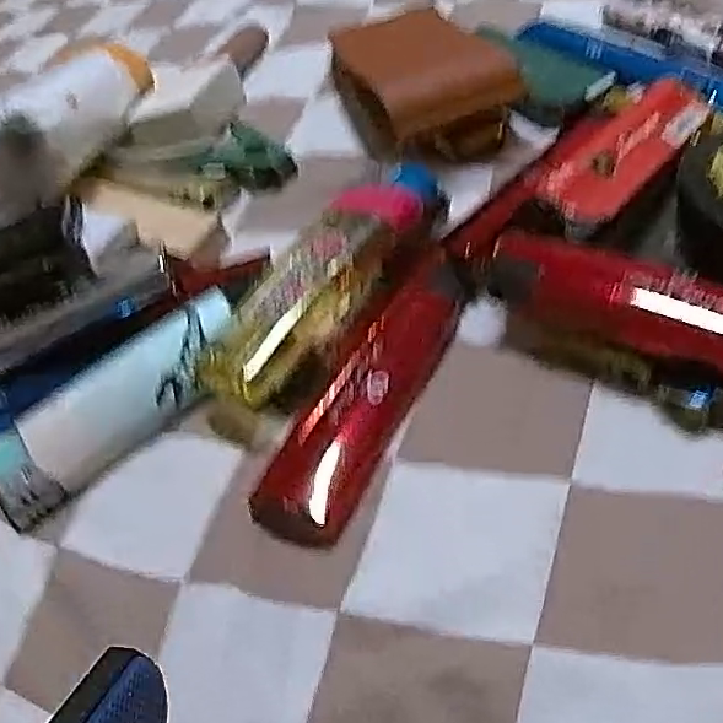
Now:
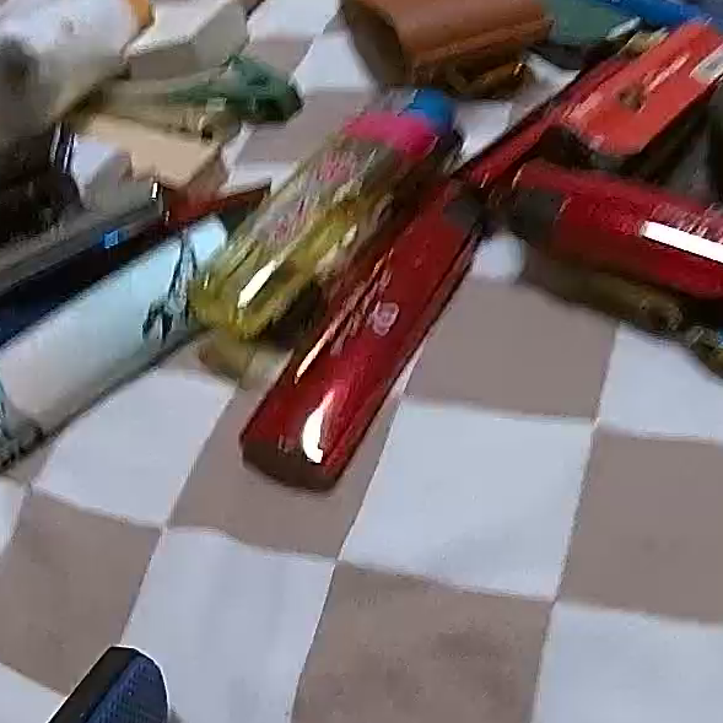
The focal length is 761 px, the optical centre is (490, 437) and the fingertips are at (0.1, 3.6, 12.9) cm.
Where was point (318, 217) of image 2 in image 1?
[313, 290]
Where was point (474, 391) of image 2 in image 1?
[460, 453]
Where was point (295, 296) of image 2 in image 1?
[295, 365]
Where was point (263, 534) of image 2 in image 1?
[272, 587]
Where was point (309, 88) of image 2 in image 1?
[303, 153]
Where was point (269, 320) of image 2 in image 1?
[272, 388]
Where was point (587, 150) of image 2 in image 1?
[561, 218]
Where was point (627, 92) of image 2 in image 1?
[600, 158]
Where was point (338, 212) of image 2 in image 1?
[332, 285]
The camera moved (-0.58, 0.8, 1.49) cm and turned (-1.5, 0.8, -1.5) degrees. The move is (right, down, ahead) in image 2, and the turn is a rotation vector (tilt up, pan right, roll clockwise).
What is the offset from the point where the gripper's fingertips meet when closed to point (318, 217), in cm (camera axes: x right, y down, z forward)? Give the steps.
Match in image 1: (313, 290)
Lens distortion: too large to triangulate
Depth ≈ 16.0 cm
Right of the camera ≈ -3.8 cm
Down from the camera ≈ -4.9 cm
From the fingertips = (right, down, depth) − fingertips = (-3.8, -4.9, 16.0) − (0.1, 3.6, 12.9) = (-3.9, -8.5, 3.1) cm
Between the fingers? no
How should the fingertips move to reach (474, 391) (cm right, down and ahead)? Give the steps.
Match in image 1: (460, 453)
Lens distortion: small
With the camera's turn undone = (460, 453) rotated by (1.5, -0.8, 1.5) degrees = (449, 432)
Shift in y = 432 − 391 = 41 px
Pixels from centre = 432 − 437 = -5 px
Depth = (focal length × move down − pixels from centre × move ahead) / shift = (761 × 0.8 − (-5) × 1.49) / 41 = (608.8 − (-7.45)) / 41 = 616.25 / 41 = 15.0 cm
Right of the camera = (x − centre x) × depth / focal length = (474 − 490) × 15.0 / 761 = -0.3 cm
Down from the camera = (y − centre y) × depth / focal length = (391 − 437) × 15.0 / 761 = -0.9 cm
From the fingertips = (right, down, depth) − fingertips = (-0.3, -0.9, 15.0) − (0.1, 3.6, 12.9) = (-0.4, -4.5, 2.1) cm
Between the fingers? no
